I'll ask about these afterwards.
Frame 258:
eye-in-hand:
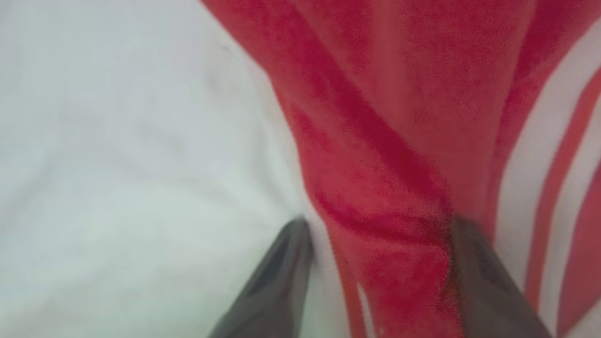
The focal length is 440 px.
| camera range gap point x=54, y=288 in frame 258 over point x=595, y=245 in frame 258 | 5 centimeters |
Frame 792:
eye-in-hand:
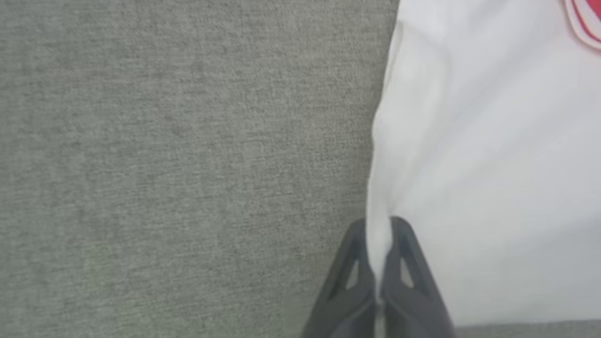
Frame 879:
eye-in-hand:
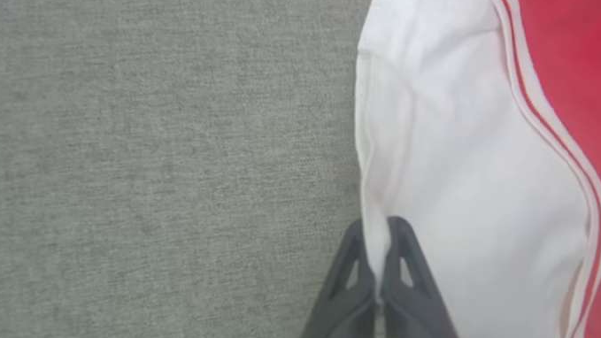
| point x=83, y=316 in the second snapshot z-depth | 15 centimeters |
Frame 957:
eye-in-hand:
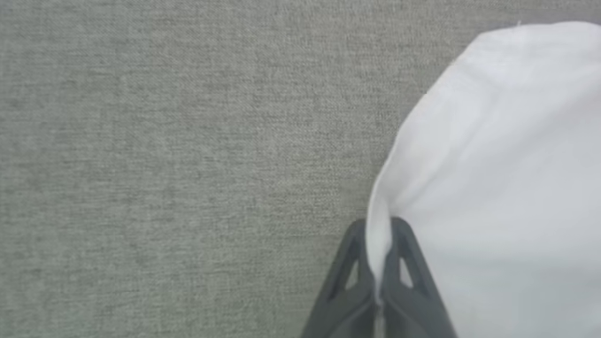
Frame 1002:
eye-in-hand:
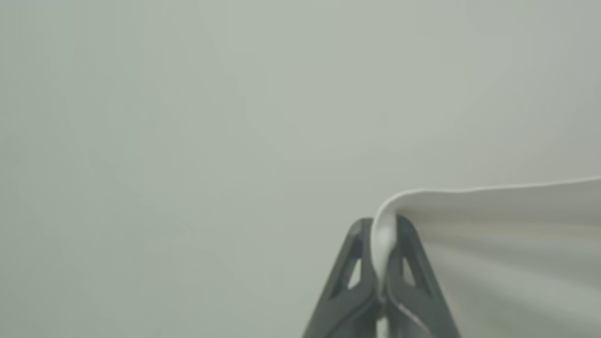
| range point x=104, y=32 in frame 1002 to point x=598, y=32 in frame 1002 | 81 centimeters |
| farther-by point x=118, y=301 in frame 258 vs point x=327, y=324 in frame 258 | 2 centimeters |
